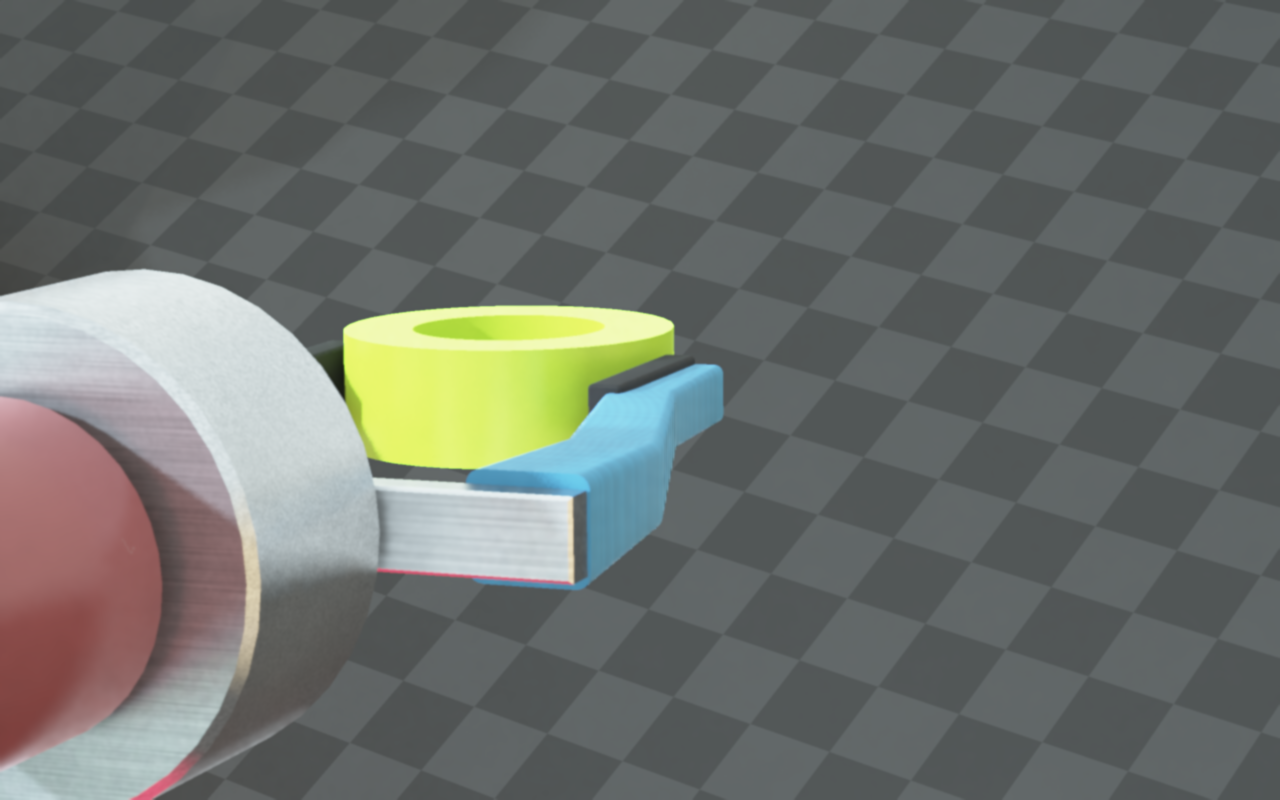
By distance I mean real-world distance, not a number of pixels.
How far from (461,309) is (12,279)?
1.795 metres

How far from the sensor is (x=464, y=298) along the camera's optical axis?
7.365 ft

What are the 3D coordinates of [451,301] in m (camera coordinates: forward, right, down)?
(2.245, -0.120, -0.063)

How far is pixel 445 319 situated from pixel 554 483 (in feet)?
0.465

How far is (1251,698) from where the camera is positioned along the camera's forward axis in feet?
6.097

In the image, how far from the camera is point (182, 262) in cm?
233.5

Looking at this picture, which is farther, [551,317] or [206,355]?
[551,317]

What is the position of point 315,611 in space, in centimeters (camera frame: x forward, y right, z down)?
(44.6, -4.1, 2.7)

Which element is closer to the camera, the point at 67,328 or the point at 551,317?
the point at 67,328

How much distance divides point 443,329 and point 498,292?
64.84 inches

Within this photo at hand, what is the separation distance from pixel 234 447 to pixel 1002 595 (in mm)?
1545

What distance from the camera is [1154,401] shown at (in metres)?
2.042

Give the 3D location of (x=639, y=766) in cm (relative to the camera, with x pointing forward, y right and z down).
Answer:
(191.4, 0.0, 19.8)

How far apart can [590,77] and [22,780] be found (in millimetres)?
1968

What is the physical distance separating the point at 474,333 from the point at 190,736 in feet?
0.579

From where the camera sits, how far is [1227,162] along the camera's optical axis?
86.11 inches

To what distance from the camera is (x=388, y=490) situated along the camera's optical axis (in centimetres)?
46.1

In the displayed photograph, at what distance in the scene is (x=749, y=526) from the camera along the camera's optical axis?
2.035 meters

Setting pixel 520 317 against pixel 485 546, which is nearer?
pixel 485 546

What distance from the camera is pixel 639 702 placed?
6.395 feet

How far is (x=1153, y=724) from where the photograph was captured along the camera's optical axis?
185.9 centimetres
